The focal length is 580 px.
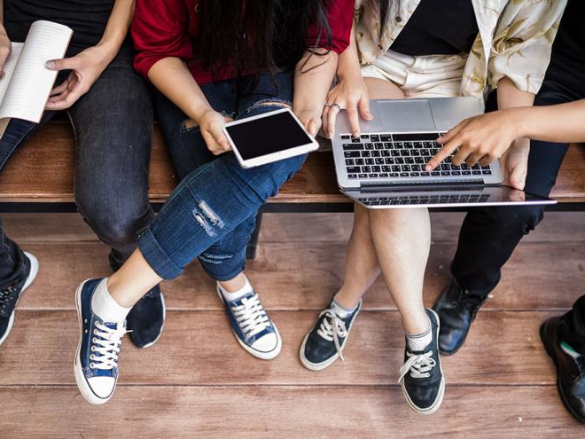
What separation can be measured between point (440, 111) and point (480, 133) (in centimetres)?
15

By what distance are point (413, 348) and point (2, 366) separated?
983 mm

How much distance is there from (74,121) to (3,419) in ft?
2.31

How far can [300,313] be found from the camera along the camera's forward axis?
154 cm

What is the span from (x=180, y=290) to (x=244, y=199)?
21.4 inches

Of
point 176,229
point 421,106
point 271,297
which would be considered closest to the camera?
point 176,229

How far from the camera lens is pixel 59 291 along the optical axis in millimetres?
1518

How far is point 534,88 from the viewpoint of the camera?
1280 millimetres

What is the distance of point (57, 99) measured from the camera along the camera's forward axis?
120 centimetres

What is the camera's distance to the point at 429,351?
1340mm

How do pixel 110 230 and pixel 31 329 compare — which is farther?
pixel 31 329

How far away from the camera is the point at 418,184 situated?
1.19m

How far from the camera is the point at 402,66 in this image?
1367 millimetres

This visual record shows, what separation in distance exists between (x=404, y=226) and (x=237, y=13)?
0.54 meters

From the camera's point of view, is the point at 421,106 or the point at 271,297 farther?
the point at 271,297

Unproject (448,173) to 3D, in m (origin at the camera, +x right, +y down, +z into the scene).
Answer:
(0.32, -0.09, 1.21)

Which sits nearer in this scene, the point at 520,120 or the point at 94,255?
the point at 520,120

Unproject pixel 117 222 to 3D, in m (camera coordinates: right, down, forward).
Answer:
(-0.35, 0.01, 1.15)

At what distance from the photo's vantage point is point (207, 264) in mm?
1312

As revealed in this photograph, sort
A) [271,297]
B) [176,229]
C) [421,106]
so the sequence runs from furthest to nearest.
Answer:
1. [271,297]
2. [421,106]
3. [176,229]

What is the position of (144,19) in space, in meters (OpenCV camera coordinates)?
(-0.30, -0.41, 1.18)

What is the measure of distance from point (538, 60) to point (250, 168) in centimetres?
67

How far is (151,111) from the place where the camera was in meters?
1.28
